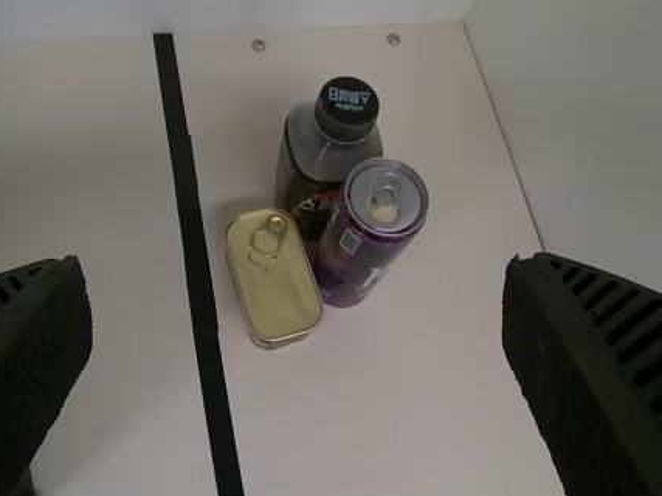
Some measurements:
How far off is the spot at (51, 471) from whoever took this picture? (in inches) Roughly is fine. 17 inches
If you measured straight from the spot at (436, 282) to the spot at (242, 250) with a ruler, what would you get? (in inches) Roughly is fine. 7 inches
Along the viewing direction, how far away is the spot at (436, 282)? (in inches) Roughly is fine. 21 inches
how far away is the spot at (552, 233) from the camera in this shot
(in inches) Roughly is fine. 22 inches
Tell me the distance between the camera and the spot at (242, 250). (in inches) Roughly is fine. 18 inches
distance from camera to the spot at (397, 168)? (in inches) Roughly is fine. 15 inches
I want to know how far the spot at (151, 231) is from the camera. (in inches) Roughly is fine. 20 inches
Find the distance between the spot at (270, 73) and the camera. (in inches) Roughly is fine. 23 inches
